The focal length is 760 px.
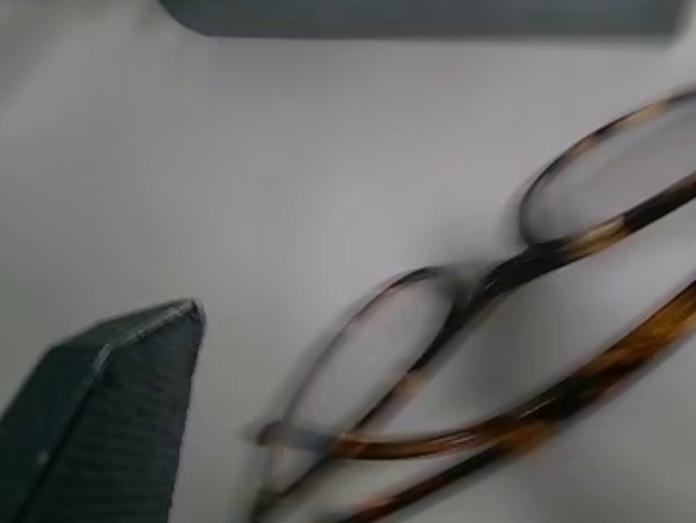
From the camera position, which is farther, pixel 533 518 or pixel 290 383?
pixel 290 383

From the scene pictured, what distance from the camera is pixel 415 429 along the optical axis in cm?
14.0

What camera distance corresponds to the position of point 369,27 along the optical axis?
0.202m

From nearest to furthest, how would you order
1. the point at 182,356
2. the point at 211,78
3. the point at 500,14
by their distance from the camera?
the point at 182,356 < the point at 500,14 < the point at 211,78

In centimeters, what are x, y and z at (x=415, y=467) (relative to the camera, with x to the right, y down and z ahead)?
(1.2, 3.7, 13.5)

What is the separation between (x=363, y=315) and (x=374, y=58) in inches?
2.98

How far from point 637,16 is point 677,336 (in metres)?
0.074

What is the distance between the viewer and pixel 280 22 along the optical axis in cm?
21.9

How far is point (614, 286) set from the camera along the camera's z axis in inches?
5.07

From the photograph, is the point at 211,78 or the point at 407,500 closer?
the point at 407,500

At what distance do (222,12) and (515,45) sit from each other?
0.317 ft

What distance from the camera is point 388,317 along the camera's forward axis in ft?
0.512

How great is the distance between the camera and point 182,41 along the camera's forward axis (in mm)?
255

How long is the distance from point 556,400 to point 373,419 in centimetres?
3.9

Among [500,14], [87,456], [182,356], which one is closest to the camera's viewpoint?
[87,456]

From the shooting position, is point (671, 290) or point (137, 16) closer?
point (671, 290)

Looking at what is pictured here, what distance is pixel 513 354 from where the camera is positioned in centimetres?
13.4

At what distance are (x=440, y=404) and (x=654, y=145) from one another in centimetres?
6.3

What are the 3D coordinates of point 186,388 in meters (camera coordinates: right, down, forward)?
(-0.020, 0.016, 0.095)

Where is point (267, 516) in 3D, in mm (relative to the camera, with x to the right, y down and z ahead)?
(-15, 49, 146)

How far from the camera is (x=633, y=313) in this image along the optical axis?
0.124 m

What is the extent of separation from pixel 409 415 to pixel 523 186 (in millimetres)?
51

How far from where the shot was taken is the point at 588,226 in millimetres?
138
